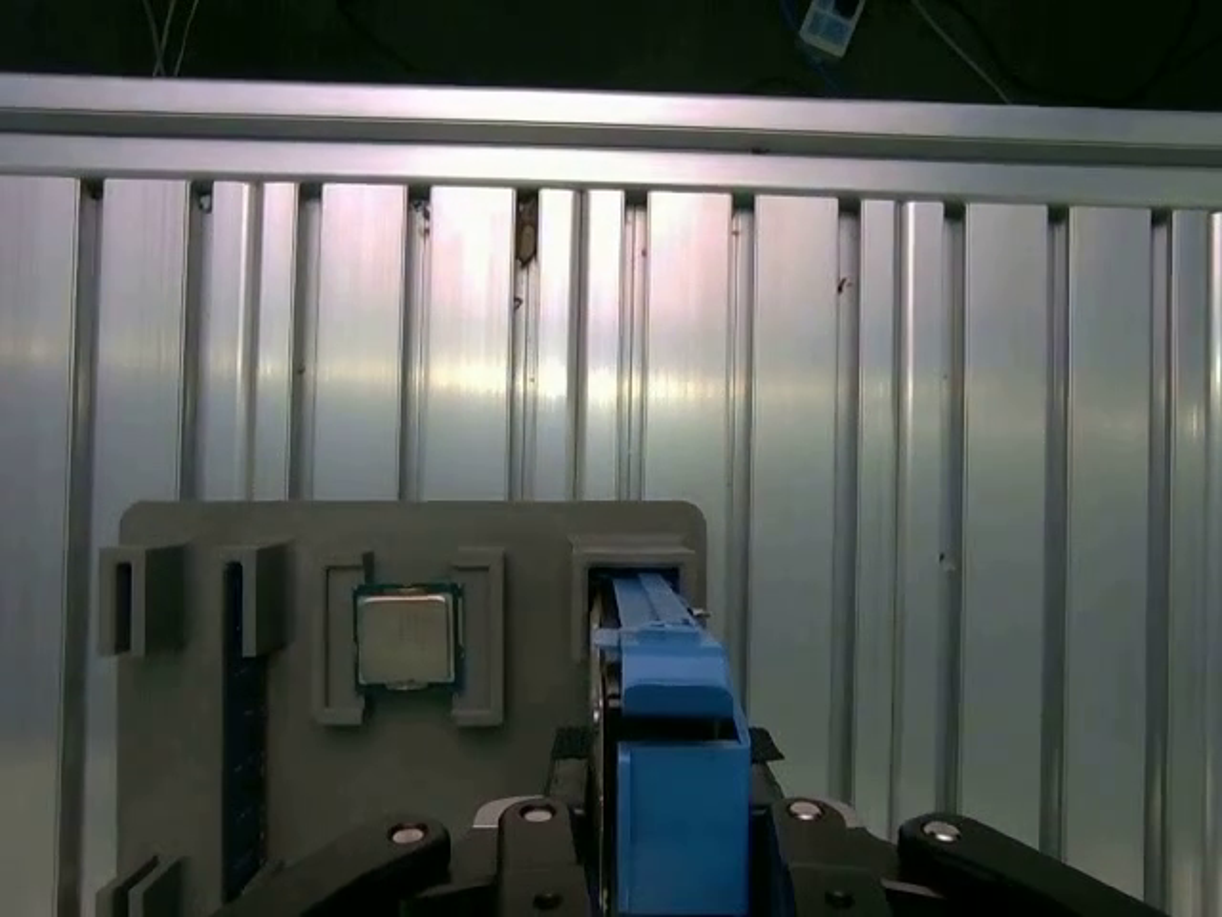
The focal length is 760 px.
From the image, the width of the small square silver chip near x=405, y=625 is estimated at 3.2 cm.
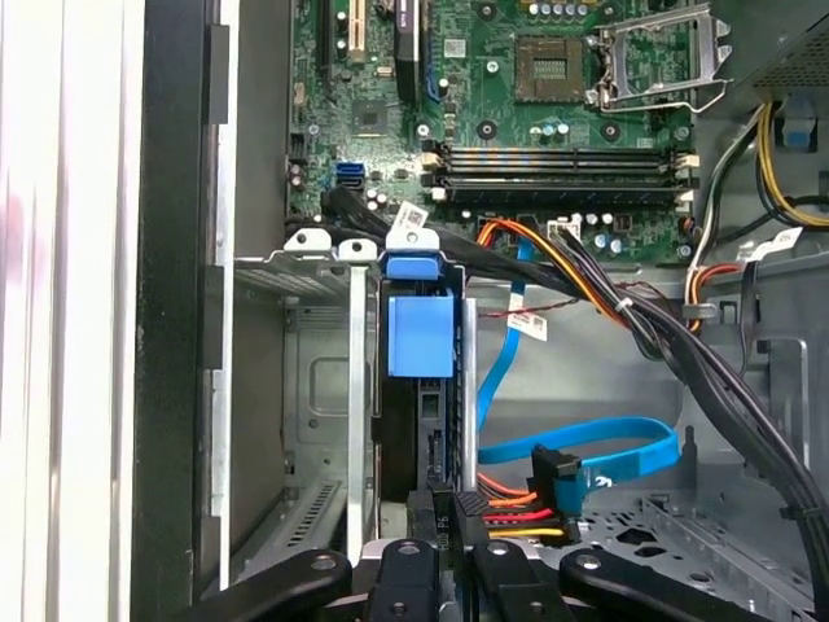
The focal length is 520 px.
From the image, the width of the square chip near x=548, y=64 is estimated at 4.0 cm.
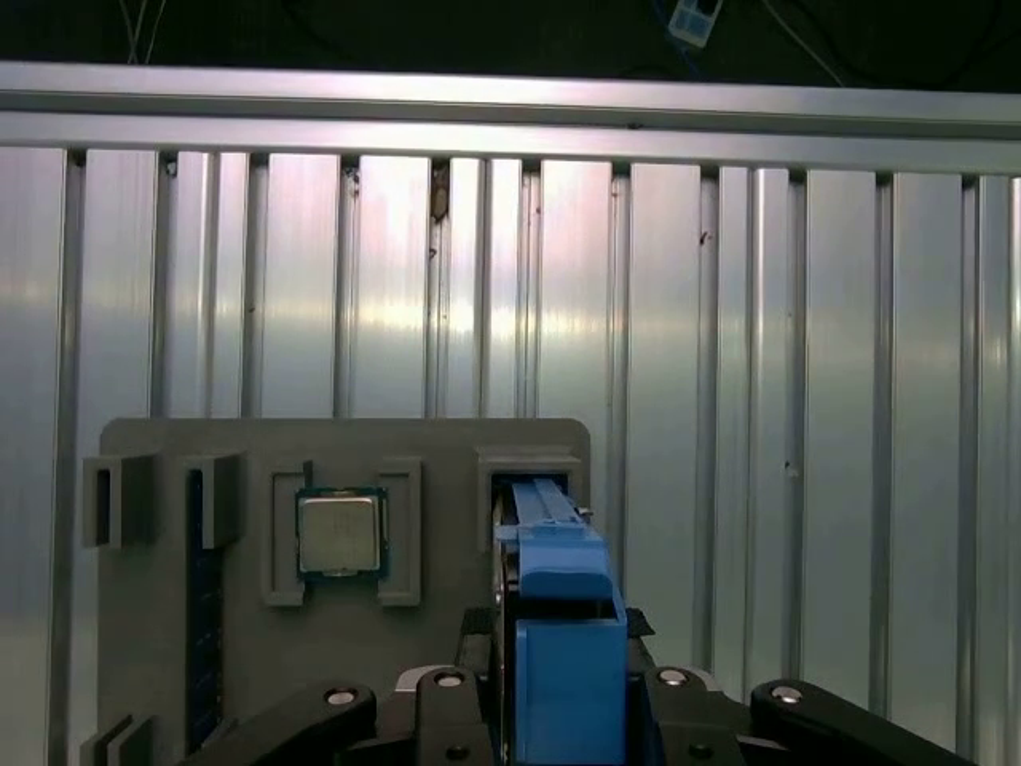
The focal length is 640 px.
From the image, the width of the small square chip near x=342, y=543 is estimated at 3.4 cm.
